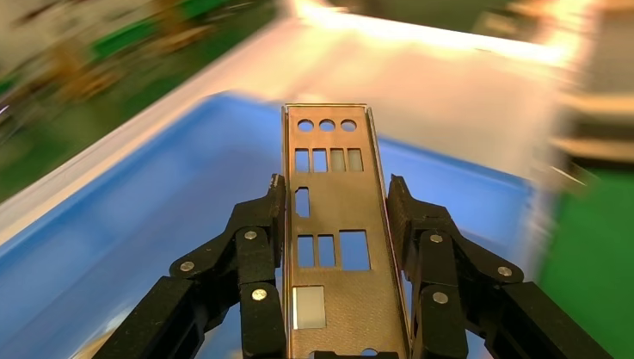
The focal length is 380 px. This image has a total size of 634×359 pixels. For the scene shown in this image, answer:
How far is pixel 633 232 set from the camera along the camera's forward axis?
572 mm

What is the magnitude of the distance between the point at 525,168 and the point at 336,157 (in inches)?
11.42

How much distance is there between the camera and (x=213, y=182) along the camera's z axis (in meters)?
0.419

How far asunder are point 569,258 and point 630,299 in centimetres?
8.7

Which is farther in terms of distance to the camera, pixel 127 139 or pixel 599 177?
pixel 599 177

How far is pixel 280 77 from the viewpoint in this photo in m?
0.579

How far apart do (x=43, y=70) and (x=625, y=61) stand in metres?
2.925

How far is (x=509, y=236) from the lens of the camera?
266 millimetres

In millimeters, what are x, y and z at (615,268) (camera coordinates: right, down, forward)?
(434, 129, 534)

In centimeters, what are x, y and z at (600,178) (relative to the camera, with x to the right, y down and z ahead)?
(51.0, -0.2, 66.2)

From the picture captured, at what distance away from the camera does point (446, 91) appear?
0.522m

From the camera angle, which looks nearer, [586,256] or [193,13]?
[586,256]

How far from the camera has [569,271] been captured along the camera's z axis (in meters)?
0.549

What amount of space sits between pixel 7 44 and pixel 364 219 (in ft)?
9.738

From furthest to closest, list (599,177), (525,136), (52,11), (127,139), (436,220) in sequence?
(52,11) → (599,177) → (127,139) → (525,136) → (436,220)

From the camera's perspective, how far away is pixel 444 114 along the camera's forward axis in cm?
48.8

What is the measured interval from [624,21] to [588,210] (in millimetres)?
783

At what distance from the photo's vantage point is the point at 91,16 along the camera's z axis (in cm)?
257.7

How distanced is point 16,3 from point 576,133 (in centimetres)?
296.8

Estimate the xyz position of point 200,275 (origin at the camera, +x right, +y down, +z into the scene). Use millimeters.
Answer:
(-32, 27, 103)

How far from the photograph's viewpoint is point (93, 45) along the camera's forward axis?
2562 millimetres

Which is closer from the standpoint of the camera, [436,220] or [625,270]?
[436,220]

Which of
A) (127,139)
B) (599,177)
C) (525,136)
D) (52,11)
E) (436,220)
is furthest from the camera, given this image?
(52,11)
